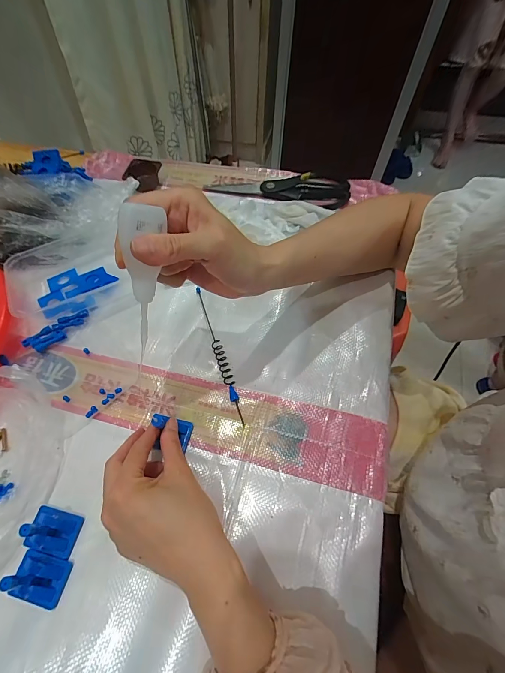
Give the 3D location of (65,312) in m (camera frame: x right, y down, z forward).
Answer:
(-0.240, -0.029, 0.378)

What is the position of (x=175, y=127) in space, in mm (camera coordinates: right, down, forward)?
(-349, -896, 1408)

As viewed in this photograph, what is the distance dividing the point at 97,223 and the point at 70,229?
0.04 meters

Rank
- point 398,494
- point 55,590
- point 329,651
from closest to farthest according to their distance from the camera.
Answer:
point 329,651 → point 55,590 → point 398,494

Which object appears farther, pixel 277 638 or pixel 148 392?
pixel 148 392

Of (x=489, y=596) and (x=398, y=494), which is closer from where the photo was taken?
(x=489, y=596)

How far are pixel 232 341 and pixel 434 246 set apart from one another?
8.55 inches

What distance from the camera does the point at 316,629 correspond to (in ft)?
0.64

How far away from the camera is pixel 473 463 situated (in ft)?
1.06

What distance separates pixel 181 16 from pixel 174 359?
1.49 metres

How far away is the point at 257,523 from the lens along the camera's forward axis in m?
0.27

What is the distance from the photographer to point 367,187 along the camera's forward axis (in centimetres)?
54.9

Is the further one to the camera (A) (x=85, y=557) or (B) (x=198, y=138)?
(B) (x=198, y=138)

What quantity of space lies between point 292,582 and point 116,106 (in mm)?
1317

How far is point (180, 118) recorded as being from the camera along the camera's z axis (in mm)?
1442

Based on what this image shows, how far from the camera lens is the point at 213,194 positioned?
0.53 meters

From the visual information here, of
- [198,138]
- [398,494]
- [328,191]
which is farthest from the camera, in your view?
[198,138]

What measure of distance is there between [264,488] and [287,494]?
21 millimetres

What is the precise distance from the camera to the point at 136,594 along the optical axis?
0.768 ft

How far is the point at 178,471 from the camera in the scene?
0.25 meters

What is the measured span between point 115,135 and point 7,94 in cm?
34.1

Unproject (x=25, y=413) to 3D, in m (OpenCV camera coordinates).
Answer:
(-0.238, 0.082, 0.297)

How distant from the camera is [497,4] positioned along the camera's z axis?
6.391 feet
